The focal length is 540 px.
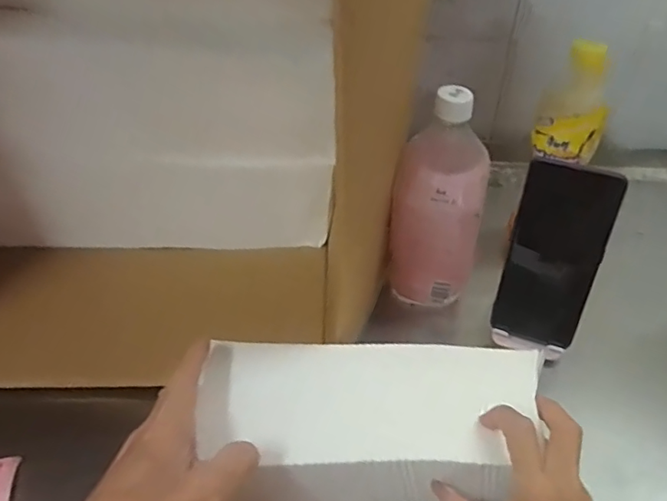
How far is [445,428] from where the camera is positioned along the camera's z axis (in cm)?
35.9

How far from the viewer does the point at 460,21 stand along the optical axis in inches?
25.26

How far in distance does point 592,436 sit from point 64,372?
478mm

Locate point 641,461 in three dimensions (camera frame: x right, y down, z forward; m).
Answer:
(0.260, 0.178, 0.407)

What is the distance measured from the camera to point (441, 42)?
0.654 metres

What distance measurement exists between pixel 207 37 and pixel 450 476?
22.33 inches

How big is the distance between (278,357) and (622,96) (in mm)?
548

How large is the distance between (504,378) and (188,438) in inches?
8.72

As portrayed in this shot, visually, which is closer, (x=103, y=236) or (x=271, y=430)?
(x=271, y=430)

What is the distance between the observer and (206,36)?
27.19 inches

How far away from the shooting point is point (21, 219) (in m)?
0.607

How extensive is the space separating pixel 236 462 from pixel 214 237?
1.494 ft

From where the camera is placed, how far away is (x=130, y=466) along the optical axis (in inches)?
11.82

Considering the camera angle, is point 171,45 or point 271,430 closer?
point 271,430

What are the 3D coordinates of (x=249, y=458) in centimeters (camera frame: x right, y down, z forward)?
(-4.7, 12.4, 31.5)

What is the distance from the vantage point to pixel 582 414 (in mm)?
446

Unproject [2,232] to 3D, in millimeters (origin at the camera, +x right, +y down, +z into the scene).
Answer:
(-323, -12, 598)

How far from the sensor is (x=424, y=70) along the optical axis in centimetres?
66.7

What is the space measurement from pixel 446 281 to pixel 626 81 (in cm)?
37.4

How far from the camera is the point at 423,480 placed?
0.359m
